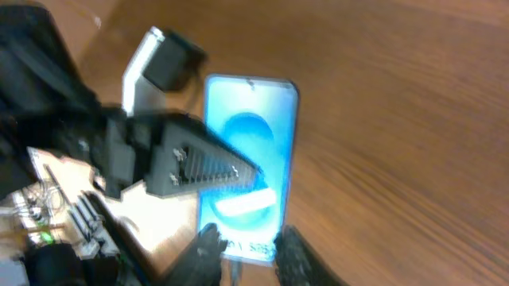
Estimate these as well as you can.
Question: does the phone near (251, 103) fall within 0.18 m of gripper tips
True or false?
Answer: True.

